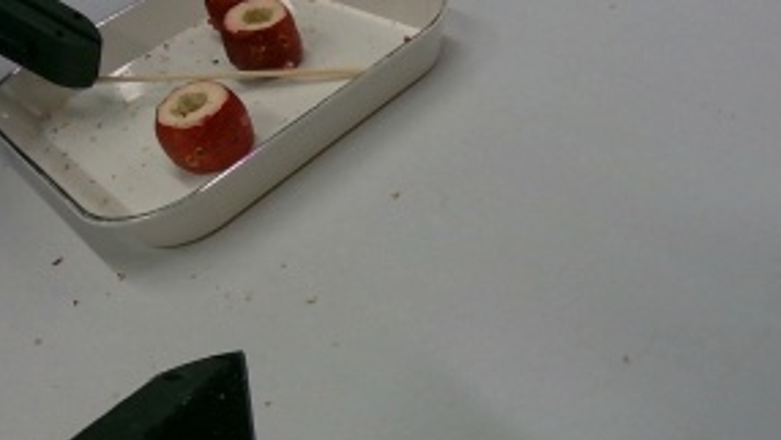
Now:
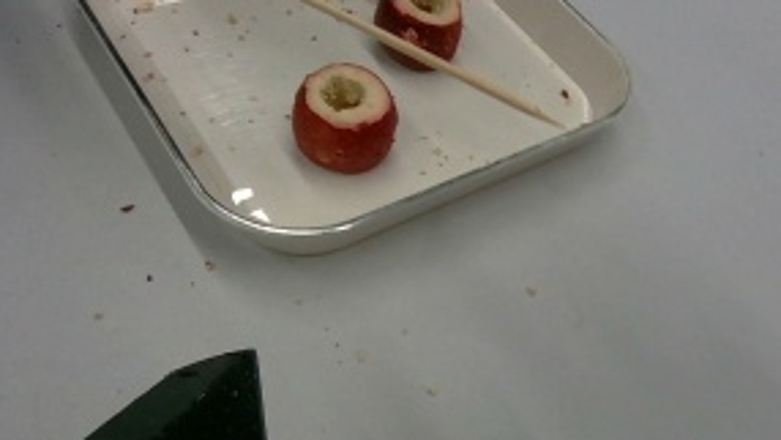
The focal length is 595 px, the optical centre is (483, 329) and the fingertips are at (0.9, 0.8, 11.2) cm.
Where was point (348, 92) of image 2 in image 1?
[193, 102]
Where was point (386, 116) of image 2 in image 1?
[226, 105]
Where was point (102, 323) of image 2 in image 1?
[42, 346]
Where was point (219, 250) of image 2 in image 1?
[129, 263]
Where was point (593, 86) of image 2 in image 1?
[422, 17]
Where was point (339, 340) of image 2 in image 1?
[229, 291]
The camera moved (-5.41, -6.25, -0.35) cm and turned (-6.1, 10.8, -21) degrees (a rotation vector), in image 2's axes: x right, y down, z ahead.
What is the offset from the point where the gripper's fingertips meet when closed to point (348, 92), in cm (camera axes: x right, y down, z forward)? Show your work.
Same point in image 1: (193, 102)
Lens distortion: small
Without the rotation = (193, 102) rotated by (6.1, -10.8, 21) degrees = (154, -132)
Disparity in y = -132 - 92 = -224 px
Pixels from centre = -132 - 329 = -461 px
Depth = (focal length * move down - pixels from centre * move ahead) / disparity = (595 * (-6.25) - (-461) * (-0.35)) / (-224) = (-3718.75 - 161.35) / (-224) = -3880.1 / (-224) = 17.3 cm
Right of the camera = (x - centre x) * depth / focal length = (348 - 483) * 17.3 / 595 = -3.9 cm
Down from the camera = (y - centre y) * depth / focal length = (92 - 329) * 17.3 / 595 = -6.9 cm
From the fingertips = (right, down, depth) - fingertips = (-3.9, -6.9, 17.3) - (0.9, 0.8, 11.2) = (-4.8, -7.7, 6.1) cm
Between the fingers? no
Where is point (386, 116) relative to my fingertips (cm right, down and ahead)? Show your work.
Same point in image 1: (226, 105)
Lens distortion: small
Without the rotation = (226, 105) rotated by (6.1, -10.8, 21) degrees = (192, -109)
Disparity in y = -109 - 116 = -225 px
Pixels from centre = -109 - 329 = -438 px
Depth = (focal length * move down - pixels from centre * move ahead) / disparity = (595 * (-6.25) - (-438) * (-0.35)) / (-225) = (-3718.75 - 153.3) / (-225) = -3872.05 / (-225) = 17.2 cm
Right of the camera = (x - centre x) * depth / focal length = (386 - 483) * 17.2 / 595 = -2.8 cm
Down from the camera = (y - centre y) * depth / focal length = (116 - 329) * 17.2 / 595 = -6.2 cm
From the fingertips = (right, down, depth) - fingertips = (-2.8, -6.2, 17.2) - (0.9, 0.8, 11.2) = (-3.7, -7.0, 6.0) cm
Between the fingers? no
